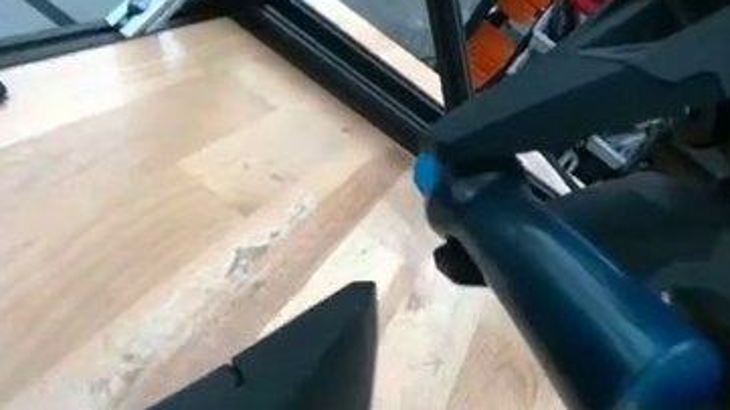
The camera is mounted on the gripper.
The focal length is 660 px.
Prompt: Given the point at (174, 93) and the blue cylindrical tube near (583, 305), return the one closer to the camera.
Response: blue cylindrical tube near (583, 305)

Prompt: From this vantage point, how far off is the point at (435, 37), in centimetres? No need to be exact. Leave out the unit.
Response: 46

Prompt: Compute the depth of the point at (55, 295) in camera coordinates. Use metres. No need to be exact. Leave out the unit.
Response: 0.27

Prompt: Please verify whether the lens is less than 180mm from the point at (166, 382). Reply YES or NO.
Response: NO

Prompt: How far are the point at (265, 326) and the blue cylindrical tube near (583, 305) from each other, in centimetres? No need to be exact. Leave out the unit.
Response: 24

